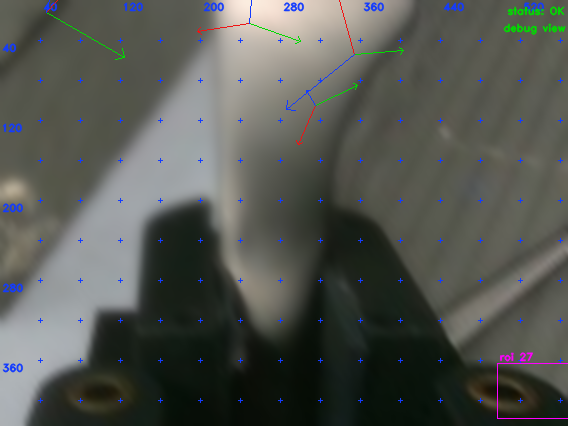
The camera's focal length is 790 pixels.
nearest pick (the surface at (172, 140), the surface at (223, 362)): surface at (223, 362)
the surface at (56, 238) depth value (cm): 26.2
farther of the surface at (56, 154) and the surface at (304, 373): surface at (56, 154)
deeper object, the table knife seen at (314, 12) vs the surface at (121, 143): surface at (121, 143)
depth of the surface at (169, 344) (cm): 7.3
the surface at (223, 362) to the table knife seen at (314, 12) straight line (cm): 3.7
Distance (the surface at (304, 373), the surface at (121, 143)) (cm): 20.4
